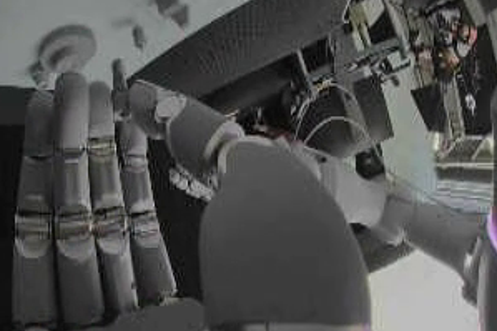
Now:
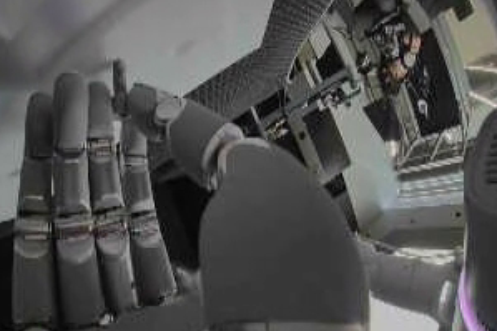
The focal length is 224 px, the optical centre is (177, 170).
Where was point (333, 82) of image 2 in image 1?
[382, 49]
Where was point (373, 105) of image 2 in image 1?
[421, 90]
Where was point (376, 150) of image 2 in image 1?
[419, 136]
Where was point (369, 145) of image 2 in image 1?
[413, 129]
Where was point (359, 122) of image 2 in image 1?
[406, 103]
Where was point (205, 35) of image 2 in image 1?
out of view
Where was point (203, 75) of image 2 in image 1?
out of view
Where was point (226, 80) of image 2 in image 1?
out of view
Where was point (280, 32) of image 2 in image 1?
out of view
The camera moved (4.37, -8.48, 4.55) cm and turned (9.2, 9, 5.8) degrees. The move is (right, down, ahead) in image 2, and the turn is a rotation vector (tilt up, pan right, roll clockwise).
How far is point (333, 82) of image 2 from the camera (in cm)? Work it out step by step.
Match in image 1: (382, 49)
Lens distortion: too large to triangulate
Estimated depth ~ 100.3 cm
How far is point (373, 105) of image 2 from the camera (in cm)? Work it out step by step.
Match in image 1: (421, 90)
Lens distortion: too large to triangulate
Estimated depth ~ 222.2 cm
